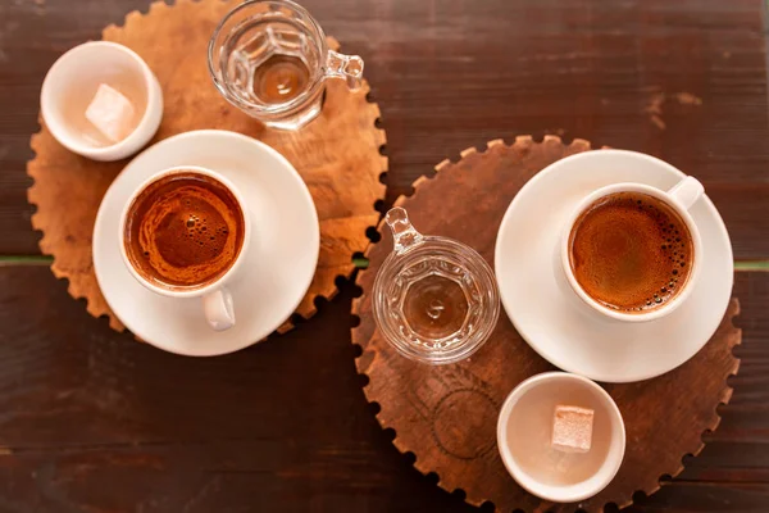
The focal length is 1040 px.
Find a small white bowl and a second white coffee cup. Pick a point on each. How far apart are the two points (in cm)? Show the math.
Small white bowl: at (537, 434), depth ≈ 51.4 cm
Second white coffee cup: at (208, 291), depth ≈ 48.5 cm
Difference in the image plane ≈ 17.3 cm
Depth difference = 51.4 − 48.5 = 2.9 cm
Distance = √(difference in the image plane² + depth difference²) = √(17.3² + 2.9²) = 17.5 cm
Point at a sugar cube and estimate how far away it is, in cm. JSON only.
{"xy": [110, 113], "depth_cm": 53.2}
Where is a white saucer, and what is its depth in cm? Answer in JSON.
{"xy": [567, 312], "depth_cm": 49.2}
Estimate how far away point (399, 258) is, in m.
0.52
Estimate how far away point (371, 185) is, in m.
0.54
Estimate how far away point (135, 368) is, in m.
0.56
